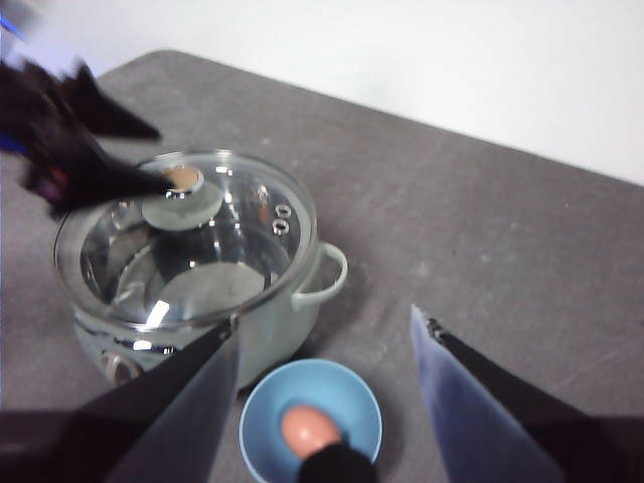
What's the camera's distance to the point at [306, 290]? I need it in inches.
~16.2 in

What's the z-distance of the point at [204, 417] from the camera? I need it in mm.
~100 mm

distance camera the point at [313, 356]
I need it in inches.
~19.4 in

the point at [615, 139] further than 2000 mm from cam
no

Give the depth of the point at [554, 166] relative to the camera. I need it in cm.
~74.9 cm

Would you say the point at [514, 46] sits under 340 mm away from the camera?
no

